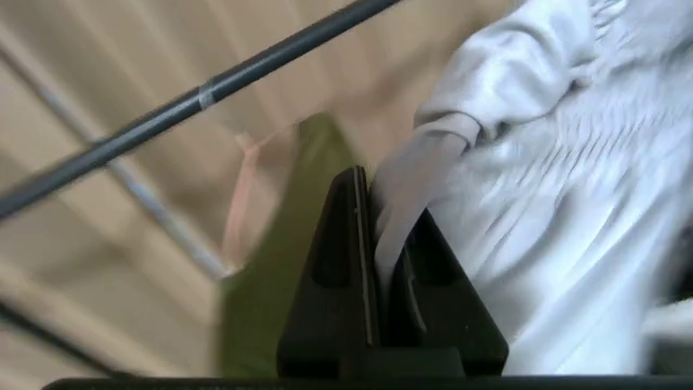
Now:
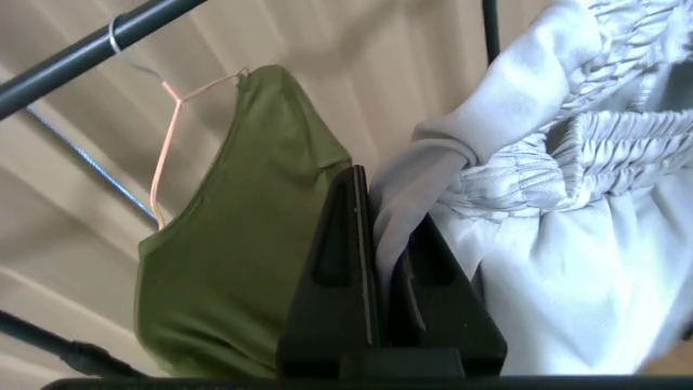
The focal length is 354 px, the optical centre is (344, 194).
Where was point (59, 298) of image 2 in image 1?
[100, 328]
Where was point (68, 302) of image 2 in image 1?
[108, 332]
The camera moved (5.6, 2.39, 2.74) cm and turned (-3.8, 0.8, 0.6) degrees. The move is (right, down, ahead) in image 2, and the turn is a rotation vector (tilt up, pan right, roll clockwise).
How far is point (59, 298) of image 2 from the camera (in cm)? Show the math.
Same point in image 1: (100, 328)
Lens distortion: small
Corrected for the turn = (100, 328) rotated by (3.8, -0.8, -0.6) degrees = (100, 305)
Shift in x = 100 - 59 = 41 px
Pixels from centre = 100 - 344 = -244 px
Depth = (focal length * move right - pixels from centre * move ahead) / shift = (354 * 5.6 - (-244) * 2.74) / 41 = (1982.4 - (-668.56)) / 41 = 2650.96 / 41 = 64.7 cm
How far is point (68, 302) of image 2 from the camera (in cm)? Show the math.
Same point in image 1: (108, 332)
Lens distortion: small
Corrected for the turn = (108, 332) rotated by (3.8, -0.8, -0.6) degrees = (108, 309)
Shift in x = 108 - 68 = 40 px
Pixels from centre = 108 - 344 = -236 px
Depth = (focal length * move right - pixels from centre * move ahead) / shift = (354 * 5.6 - (-236) * 2.74) / 40 = (1982.4 - (-646.64)) / 40 = 2629.04 / 40 = 65.7 cm
